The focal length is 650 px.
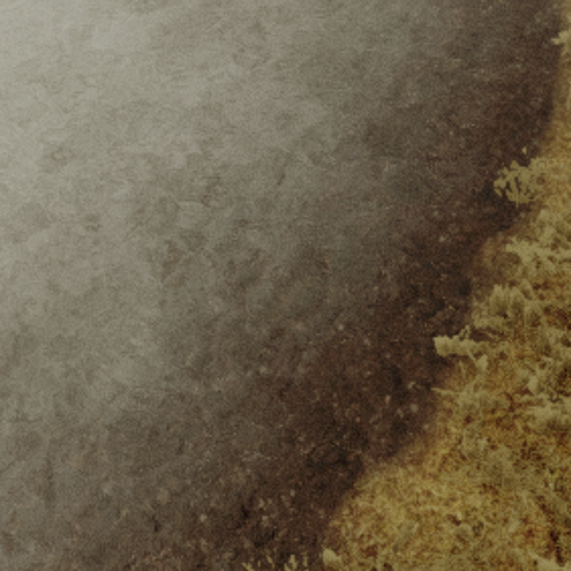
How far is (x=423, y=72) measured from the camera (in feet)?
20.7

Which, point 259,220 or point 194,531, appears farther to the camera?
point 259,220

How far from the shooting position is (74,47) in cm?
830

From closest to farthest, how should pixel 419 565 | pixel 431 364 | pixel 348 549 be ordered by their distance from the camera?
pixel 419 565 < pixel 348 549 < pixel 431 364

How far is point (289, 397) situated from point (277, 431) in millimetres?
265

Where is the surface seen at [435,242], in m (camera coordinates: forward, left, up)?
(5.47, -1.28, 0.40)

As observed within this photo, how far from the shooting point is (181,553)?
5.13 m

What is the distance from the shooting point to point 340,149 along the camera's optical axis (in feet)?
20.4

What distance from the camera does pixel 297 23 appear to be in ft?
23.6

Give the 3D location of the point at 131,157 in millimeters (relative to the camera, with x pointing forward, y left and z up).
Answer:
(7074, 1685, 1450)

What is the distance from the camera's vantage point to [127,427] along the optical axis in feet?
18.7

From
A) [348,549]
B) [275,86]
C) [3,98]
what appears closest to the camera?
[348,549]

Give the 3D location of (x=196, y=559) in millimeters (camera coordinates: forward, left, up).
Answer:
(5074, 607, -1835)

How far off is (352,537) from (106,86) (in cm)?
571

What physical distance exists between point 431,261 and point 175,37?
178 inches

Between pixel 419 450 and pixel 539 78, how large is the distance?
3541mm

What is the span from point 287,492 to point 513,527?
1.57 meters

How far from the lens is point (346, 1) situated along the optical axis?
7.10 m

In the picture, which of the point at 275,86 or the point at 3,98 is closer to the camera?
the point at 275,86

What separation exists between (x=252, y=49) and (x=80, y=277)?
3.16 m

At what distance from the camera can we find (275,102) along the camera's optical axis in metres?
6.76

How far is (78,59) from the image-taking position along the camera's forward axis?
8.16 m
